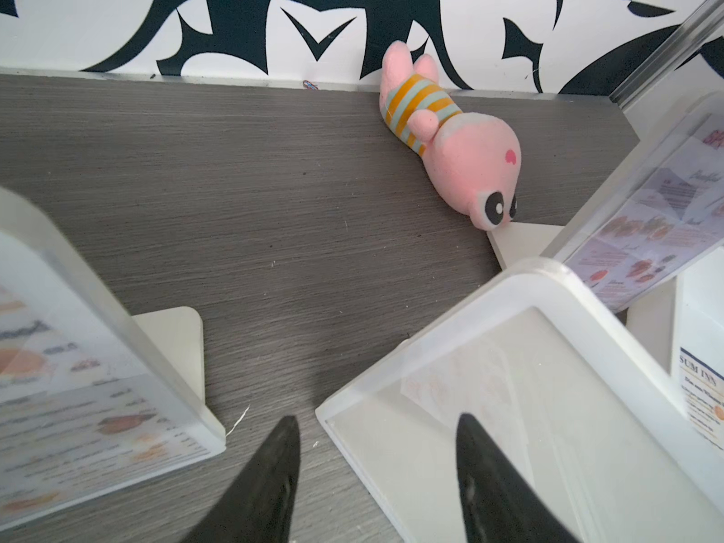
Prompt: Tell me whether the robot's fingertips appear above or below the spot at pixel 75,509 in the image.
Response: The robot's fingertips appear above the spot at pixel 75,509 in the image.

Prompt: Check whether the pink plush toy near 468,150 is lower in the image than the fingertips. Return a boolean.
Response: False.

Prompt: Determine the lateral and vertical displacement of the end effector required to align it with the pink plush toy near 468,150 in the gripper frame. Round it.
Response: It's 9 cm to the right and 5 cm up in the gripper's frame.

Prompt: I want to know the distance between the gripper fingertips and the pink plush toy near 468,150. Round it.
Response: Something like 27 cm.

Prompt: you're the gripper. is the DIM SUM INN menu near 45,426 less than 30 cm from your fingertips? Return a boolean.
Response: True

